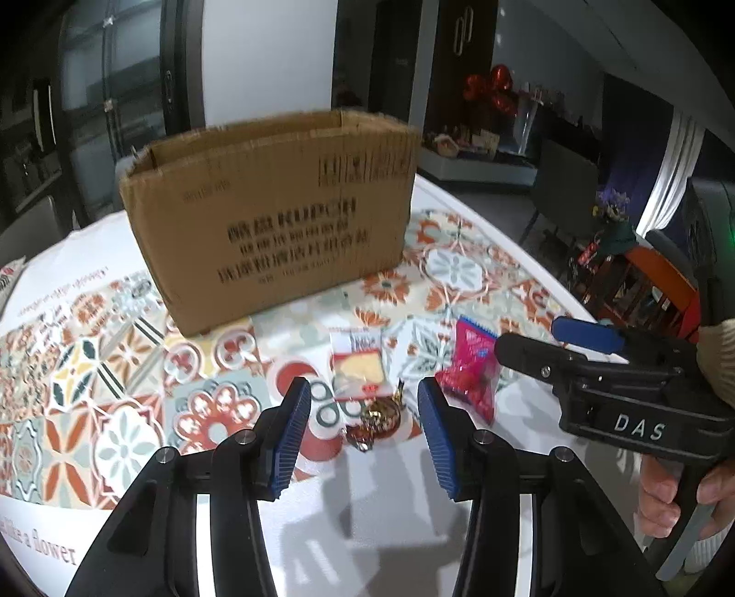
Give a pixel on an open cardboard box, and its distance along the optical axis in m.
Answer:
(271, 211), 0.186 m

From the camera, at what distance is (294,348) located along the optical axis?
0.747ft

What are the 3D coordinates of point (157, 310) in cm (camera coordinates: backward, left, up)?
(-24.3, 22.0, 0.2)

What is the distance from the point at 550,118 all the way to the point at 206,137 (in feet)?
12.367

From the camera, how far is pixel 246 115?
96.4cm

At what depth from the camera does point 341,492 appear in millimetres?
153

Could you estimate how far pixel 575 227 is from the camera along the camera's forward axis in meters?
1.066

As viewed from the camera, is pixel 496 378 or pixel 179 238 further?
pixel 496 378

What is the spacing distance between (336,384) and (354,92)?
389.4cm

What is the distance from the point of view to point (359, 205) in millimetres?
222

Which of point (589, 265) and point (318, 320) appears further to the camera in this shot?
point (589, 265)

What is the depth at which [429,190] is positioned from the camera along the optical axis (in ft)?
1.595

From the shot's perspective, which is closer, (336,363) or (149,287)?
(336,363)

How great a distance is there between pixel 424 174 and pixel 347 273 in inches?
96.23

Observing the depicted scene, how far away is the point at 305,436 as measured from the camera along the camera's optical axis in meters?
0.178

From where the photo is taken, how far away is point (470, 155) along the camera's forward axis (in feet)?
6.665

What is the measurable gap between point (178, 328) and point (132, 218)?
0.362 ft

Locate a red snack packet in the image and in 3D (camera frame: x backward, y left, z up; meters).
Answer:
(471, 372), at (-0.189, -0.077, -0.043)

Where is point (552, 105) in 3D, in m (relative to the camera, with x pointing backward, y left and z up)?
(-2.069, -2.222, 2.433)
